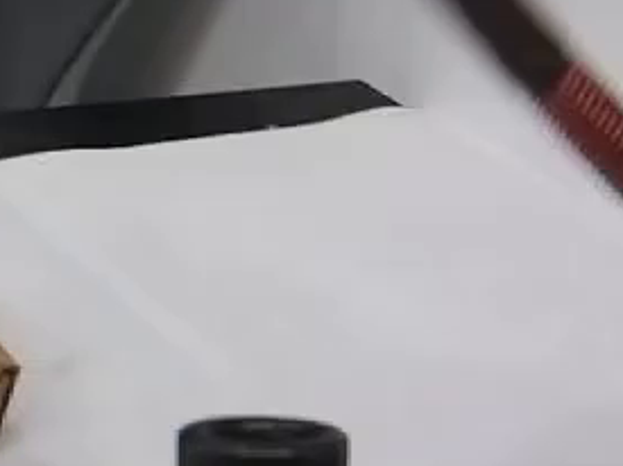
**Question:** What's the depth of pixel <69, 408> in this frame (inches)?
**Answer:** Pixel <69, 408> sits about 16.9 inches away.

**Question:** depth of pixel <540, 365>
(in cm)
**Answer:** About 56.6 centimeters.

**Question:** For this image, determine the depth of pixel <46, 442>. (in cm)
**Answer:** Maybe 40.9 centimeters.

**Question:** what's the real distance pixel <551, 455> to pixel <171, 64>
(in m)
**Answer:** Roughly 0.672 meters.

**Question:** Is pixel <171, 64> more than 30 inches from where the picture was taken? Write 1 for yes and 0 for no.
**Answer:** 1

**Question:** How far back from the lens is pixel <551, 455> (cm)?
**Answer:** Approximately 50.0 centimeters.

